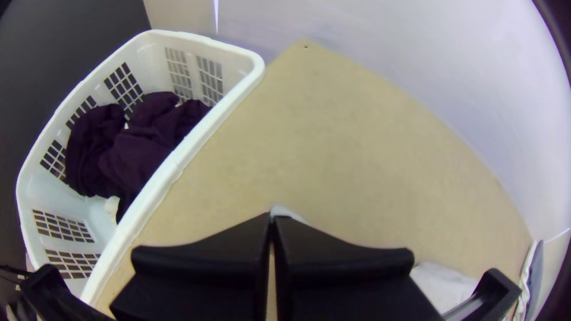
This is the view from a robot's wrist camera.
The depth of pixel x=357, y=107 is 293 millimeters.
Measured from the camera, pixel x=253, y=137 is 255 millimeters away.
The distance from the camera to pixel x=287, y=16 is 456 millimeters.
